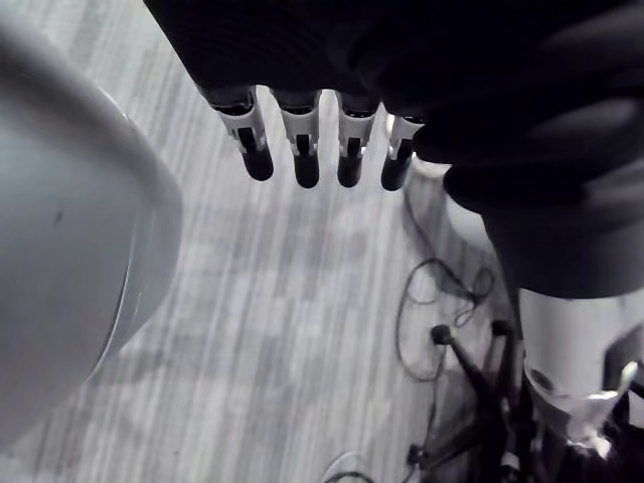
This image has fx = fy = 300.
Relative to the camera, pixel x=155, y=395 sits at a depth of 56 cm.
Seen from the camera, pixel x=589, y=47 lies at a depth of 4 cm.
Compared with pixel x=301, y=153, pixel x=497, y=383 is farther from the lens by 87 cm.
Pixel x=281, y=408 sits 70 cm from the camera.
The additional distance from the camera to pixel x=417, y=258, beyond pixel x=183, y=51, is 88 cm.
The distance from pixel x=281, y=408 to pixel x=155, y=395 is 27 cm.
